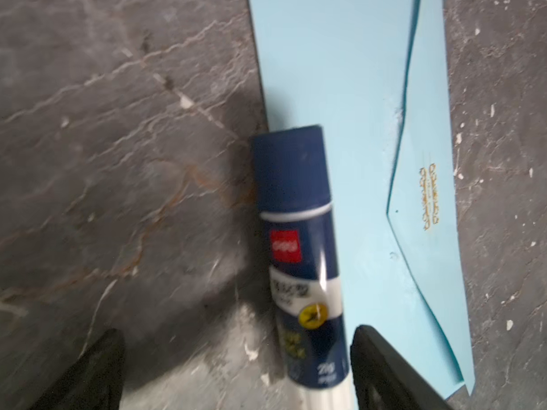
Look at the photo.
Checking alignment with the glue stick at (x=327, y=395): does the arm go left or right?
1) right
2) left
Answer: 1
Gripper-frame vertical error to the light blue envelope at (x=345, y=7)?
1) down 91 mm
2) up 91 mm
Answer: 2
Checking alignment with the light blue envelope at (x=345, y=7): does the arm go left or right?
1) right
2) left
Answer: 1
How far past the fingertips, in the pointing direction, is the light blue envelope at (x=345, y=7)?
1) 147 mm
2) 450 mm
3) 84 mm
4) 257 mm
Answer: 3
